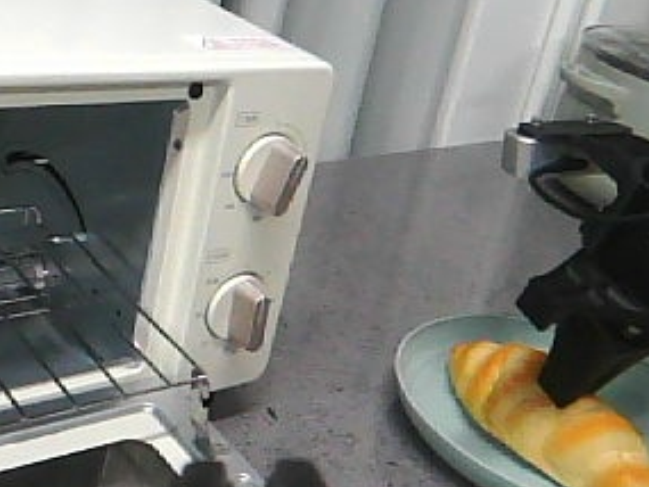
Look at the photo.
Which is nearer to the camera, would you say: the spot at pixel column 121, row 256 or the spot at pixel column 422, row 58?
spot at pixel column 121, row 256
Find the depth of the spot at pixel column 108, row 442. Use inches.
19.9
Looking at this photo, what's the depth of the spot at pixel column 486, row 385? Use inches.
25.3
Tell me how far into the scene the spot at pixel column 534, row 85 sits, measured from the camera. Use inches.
44.9
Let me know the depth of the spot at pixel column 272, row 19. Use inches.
34.9
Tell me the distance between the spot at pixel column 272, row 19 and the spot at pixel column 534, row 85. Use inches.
14.1
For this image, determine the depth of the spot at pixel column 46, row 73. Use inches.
16.6
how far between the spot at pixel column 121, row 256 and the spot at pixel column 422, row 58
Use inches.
21.0
